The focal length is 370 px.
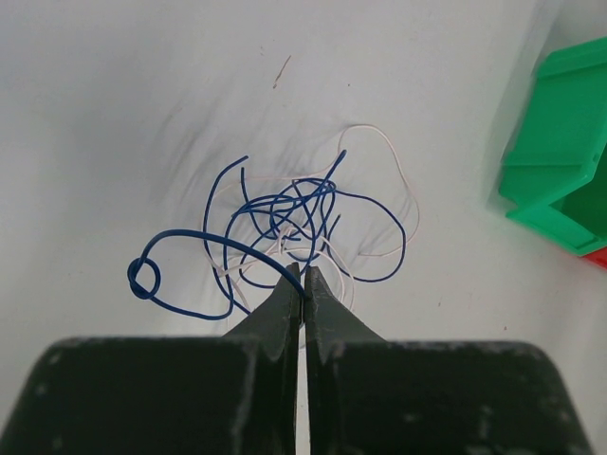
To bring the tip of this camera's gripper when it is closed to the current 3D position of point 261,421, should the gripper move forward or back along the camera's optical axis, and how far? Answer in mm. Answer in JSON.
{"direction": "back", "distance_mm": 105}

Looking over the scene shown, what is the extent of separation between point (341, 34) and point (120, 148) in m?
0.168

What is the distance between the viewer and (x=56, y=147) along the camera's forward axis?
0.194 m

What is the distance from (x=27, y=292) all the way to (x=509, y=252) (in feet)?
1.302

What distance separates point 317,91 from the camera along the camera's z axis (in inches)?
10.00

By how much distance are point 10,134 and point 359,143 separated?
0.213m

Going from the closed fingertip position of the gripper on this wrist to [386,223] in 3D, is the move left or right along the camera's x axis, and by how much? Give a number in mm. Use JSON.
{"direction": "right", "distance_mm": 67}

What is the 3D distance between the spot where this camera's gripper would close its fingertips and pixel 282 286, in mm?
36

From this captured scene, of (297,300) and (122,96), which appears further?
(122,96)

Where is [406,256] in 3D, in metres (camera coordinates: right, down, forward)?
(0.086, 0.025, 0.308)

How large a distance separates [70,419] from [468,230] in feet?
1.152

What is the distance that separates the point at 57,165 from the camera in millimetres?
195

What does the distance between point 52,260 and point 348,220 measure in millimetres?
192

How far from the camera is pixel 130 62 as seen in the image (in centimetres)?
20.4

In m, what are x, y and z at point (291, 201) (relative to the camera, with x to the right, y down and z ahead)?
(-0.010, -0.018, 0.257)

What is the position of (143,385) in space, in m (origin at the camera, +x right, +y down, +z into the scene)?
(-0.013, 0.013, 0.029)

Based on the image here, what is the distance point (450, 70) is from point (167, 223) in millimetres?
256

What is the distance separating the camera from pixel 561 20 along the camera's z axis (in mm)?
353

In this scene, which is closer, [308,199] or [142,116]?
[142,116]

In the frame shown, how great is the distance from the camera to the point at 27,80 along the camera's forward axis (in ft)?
0.608

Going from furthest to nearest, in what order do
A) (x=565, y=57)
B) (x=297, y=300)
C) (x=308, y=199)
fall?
(x=565, y=57) > (x=308, y=199) > (x=297, y=300)

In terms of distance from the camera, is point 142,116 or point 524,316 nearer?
point 142,116

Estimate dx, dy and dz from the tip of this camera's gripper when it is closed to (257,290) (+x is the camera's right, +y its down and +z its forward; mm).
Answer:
(-32, 27, 104)

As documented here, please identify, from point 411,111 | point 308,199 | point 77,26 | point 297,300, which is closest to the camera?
point 297,300

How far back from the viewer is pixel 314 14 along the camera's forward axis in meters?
0.247

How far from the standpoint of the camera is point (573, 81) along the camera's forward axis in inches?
12.25

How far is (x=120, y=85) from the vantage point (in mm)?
203
